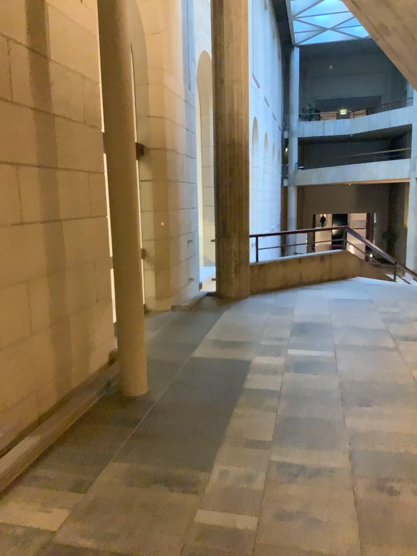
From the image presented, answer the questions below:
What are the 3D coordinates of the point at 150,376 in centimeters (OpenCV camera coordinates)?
(-49, 89, 395)

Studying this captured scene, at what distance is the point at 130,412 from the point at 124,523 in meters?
1.16

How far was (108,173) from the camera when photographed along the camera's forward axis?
11.1 ft

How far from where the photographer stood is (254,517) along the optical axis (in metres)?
2.19

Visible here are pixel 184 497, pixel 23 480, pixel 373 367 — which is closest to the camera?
pixel 184 497

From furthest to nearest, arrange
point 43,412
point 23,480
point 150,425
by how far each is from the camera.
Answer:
point 43,412
point 150,425
point 23,480

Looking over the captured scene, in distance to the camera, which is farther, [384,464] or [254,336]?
[254,336]

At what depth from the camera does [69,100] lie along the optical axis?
145 inches

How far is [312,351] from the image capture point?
14.6 ft

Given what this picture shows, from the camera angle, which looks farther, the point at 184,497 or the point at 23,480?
the point at 23,480

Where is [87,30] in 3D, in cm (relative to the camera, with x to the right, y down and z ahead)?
(-99, -198, 381)

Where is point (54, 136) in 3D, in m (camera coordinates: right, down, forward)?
(-1.13, -1.00, 3.42)

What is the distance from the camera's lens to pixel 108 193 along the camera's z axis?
3.42m

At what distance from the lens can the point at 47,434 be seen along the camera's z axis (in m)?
2.88

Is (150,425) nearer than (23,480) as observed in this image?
No

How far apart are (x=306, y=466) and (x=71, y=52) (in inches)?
135

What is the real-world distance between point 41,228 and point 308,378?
2.40 metres

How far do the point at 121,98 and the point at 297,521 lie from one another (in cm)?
283

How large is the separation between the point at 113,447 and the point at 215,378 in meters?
1.26

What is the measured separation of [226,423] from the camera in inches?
122

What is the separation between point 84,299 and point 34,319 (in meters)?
0.75

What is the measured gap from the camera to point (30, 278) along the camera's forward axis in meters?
3.14

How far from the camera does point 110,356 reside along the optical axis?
4.31 metres
